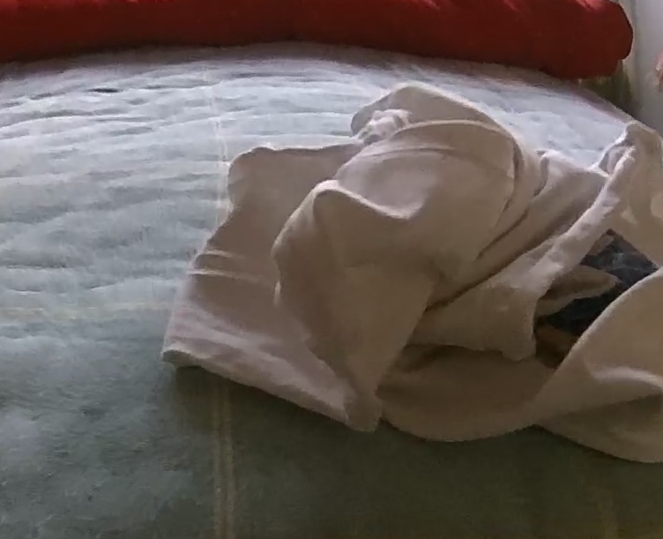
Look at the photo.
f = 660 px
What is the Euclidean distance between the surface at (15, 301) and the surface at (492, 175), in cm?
I get 22.9 cm.

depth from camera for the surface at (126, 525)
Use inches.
Depth: 8.0 in.

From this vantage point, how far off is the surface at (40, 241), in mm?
The surface at (40, 241) sits about 353 mm away.

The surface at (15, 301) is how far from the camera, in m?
The camera is 0.301 m from the surface at (15, 301).

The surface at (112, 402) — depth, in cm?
Close to 24.6 cm.

